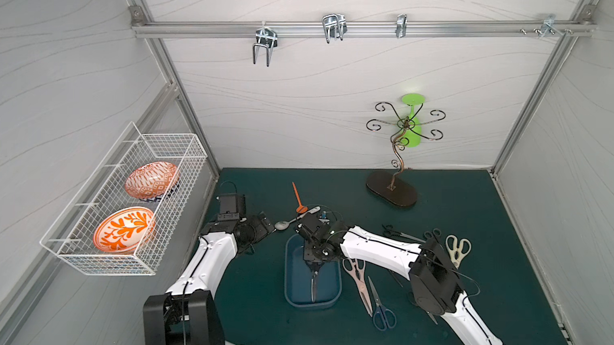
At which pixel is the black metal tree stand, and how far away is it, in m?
(396, 189), 1.151 m
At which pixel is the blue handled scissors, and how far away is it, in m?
(384, 317), 0.849 m
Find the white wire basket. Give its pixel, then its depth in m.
(124, 219), 0.646 m
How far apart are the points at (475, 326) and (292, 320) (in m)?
0.492
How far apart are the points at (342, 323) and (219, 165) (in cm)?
82.3
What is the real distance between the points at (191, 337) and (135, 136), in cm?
58.4
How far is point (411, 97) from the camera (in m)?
0.998
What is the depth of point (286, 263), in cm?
89.5
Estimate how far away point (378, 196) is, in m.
1.144
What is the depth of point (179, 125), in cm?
100.2
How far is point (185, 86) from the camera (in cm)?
97.4
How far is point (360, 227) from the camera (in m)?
0.689
